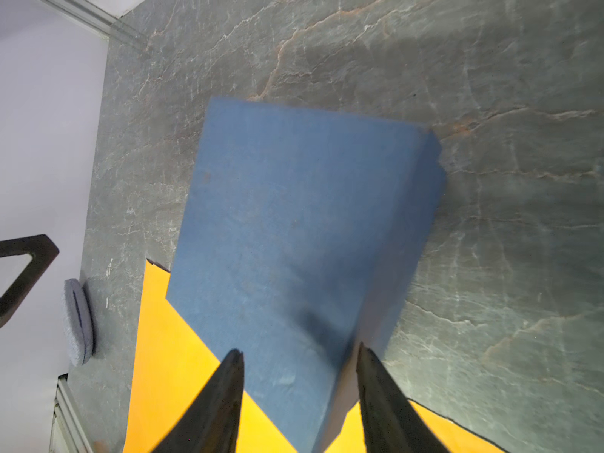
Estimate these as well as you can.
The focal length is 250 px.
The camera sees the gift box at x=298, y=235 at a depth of 4.4 in.
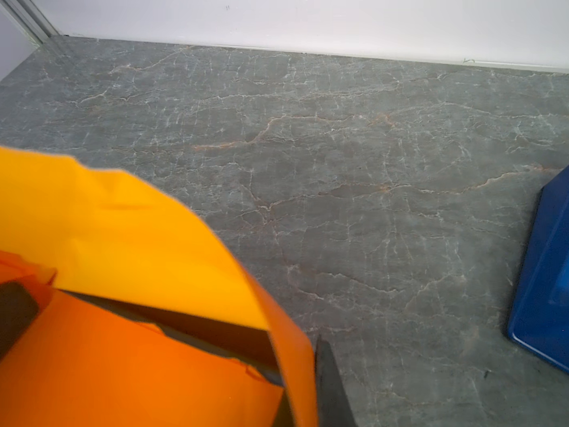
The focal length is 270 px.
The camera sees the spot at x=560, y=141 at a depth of 10.4 in.
